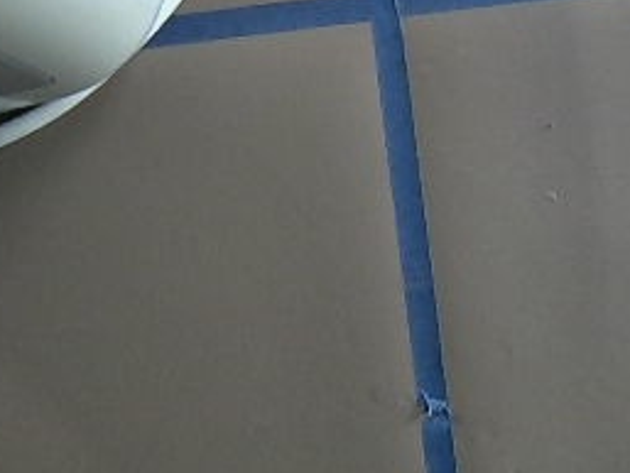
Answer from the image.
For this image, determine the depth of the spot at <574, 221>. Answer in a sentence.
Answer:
Looking through the camera, the spot at <574, 221> is about 371 mm away.
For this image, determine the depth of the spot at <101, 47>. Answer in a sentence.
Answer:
Looking through the camera, the spot at <101, 47> is about 332 mm away.
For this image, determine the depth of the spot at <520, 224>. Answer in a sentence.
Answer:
Looking through the camera, the spot at <520, 224> is about 372 mm away.
